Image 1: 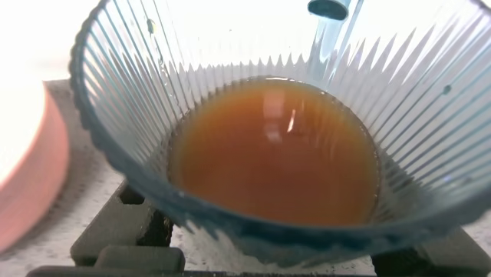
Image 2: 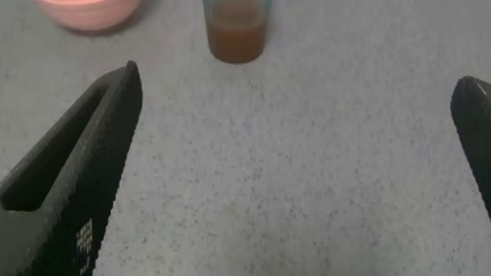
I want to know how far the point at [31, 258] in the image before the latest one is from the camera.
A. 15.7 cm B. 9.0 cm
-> A.
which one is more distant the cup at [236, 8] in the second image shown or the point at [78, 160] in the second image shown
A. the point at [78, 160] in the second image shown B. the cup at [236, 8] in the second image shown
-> B.
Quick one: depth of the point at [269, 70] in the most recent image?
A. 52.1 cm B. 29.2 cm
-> A.
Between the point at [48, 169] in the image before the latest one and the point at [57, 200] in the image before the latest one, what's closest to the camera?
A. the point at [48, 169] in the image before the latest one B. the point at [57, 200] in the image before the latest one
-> A.
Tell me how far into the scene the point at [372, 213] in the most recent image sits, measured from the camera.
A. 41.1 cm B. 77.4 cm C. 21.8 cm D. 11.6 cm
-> A.
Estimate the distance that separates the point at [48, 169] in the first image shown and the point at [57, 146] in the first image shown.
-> 1.6 cm.
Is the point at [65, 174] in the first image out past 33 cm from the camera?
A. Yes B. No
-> B.
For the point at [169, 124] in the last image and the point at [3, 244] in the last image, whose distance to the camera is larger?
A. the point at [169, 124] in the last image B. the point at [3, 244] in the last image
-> A.
